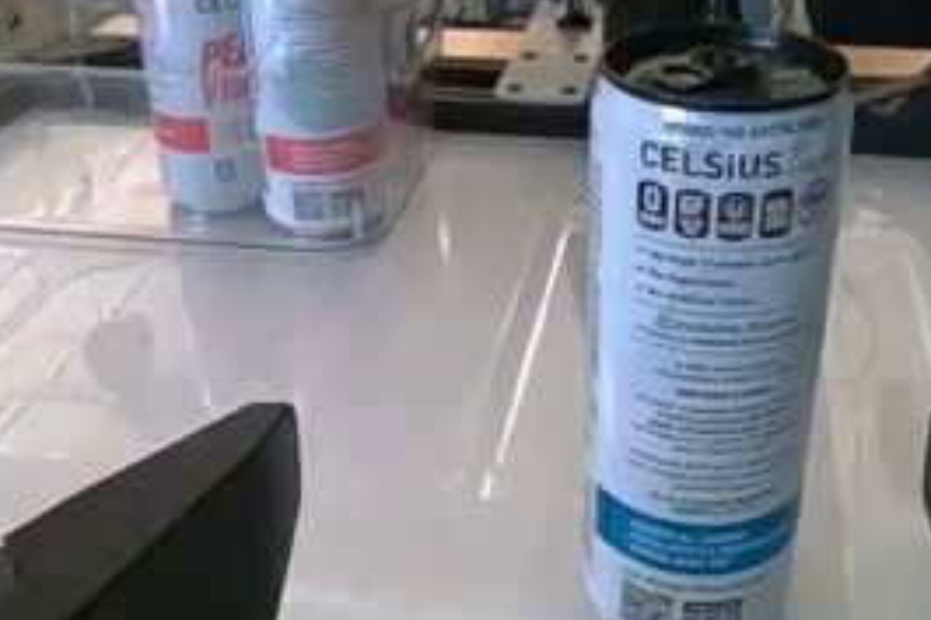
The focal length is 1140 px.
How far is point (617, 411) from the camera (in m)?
0.273
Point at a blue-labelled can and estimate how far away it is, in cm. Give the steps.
Position in the image: (701, 338)
Edges: (591, 335), (822, 341)
Size in the image = √((822 - 591)² + (341 - 335)²) = 231 px
Physical size ≈ 5.3 cm
Distance = focal length × physical size / size in the image = 1140 × 5.3 / 231 = 26.2 cm
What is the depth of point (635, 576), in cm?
29.2
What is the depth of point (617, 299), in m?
0.259
